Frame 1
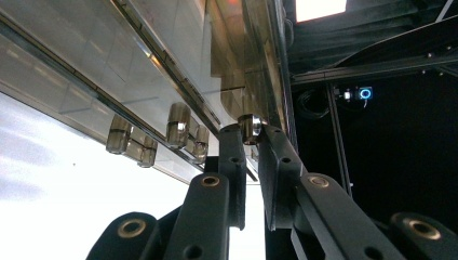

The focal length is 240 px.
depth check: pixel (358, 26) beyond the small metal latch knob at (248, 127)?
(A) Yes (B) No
A
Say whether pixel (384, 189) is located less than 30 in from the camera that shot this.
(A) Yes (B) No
B
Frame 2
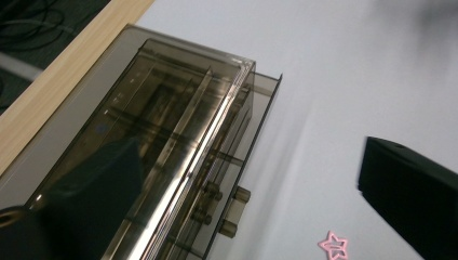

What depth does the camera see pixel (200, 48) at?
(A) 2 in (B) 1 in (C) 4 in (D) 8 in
D
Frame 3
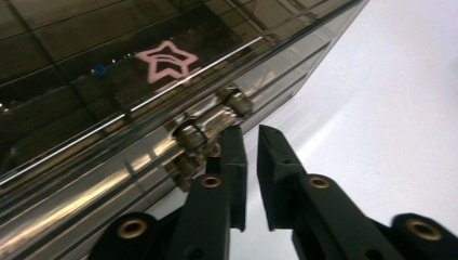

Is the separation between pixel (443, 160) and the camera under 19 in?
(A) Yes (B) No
A
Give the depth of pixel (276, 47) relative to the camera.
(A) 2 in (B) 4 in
B
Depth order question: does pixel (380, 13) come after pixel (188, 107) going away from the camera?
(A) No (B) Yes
B
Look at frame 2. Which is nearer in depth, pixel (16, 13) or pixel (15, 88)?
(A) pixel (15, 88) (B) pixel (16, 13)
A
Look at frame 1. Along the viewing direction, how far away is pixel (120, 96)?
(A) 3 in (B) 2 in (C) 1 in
A
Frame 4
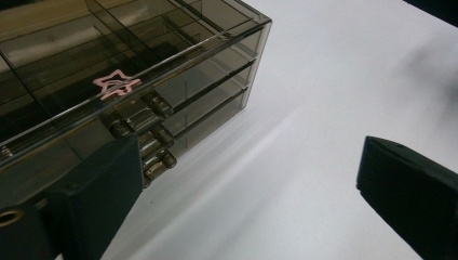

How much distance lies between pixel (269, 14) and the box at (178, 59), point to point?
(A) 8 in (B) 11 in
B
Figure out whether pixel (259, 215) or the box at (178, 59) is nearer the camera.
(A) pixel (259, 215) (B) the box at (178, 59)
B
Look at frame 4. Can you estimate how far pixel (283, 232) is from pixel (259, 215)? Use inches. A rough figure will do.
1 in
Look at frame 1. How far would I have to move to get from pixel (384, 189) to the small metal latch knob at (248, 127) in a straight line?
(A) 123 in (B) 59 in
B
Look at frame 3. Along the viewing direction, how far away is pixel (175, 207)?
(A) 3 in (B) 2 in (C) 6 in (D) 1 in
C
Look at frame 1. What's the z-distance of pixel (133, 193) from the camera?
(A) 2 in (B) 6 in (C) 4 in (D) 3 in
B
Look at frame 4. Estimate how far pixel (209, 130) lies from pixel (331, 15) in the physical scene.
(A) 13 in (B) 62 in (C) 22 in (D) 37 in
A
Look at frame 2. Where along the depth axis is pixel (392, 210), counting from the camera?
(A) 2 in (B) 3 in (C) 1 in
B
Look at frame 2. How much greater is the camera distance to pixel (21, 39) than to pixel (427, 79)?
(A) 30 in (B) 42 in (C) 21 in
B
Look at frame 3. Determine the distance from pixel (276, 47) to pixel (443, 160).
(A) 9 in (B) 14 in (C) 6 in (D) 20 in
A
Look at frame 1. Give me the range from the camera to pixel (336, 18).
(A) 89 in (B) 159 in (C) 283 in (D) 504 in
A
